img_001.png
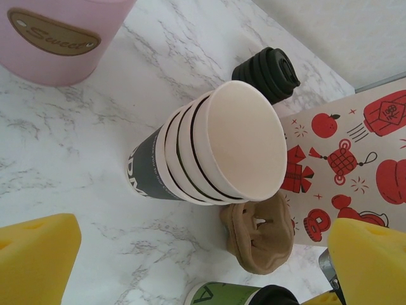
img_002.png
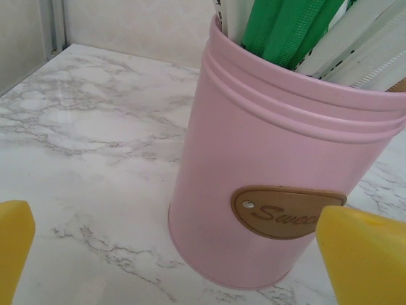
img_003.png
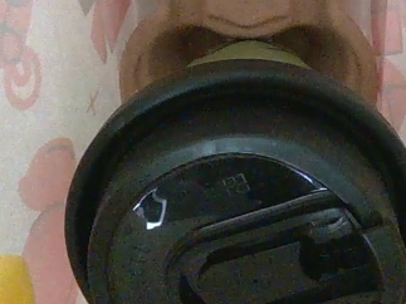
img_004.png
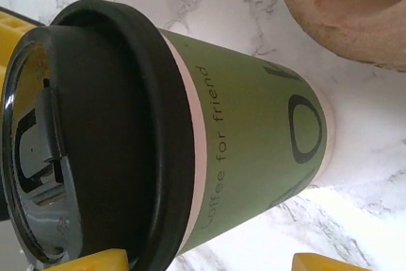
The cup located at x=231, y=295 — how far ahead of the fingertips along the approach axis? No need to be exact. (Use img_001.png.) 8 cm
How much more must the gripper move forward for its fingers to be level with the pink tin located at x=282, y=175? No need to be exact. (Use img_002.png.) 3 cm
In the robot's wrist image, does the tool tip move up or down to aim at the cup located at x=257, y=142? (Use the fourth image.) Up
